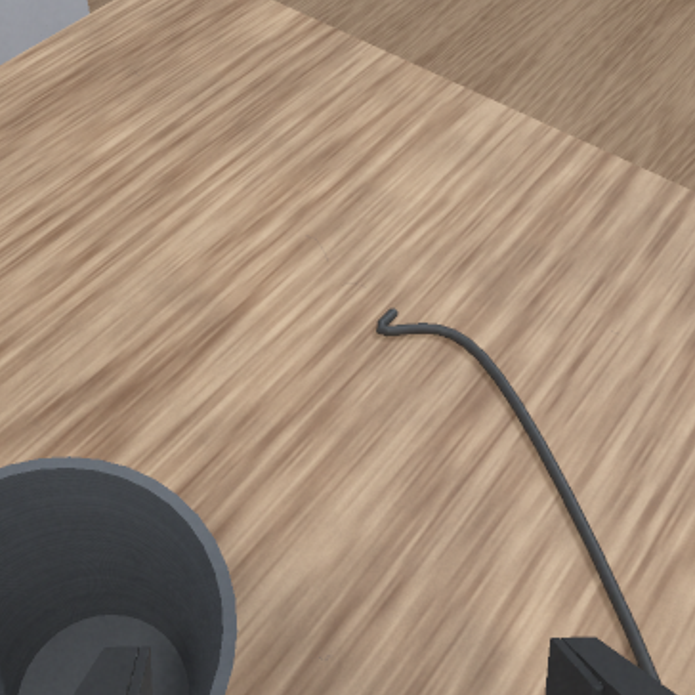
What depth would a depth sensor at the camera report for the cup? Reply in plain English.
That's 0.214 meters.

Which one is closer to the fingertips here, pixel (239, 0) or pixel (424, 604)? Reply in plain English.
It's pixel (424, 604).

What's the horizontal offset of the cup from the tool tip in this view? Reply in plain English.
0.085 meters left to line up with the cup.

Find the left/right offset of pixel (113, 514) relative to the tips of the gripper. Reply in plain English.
For pixel (113, 514): 0.053 meters left.

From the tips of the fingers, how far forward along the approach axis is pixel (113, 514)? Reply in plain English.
Still 0.056 meters.

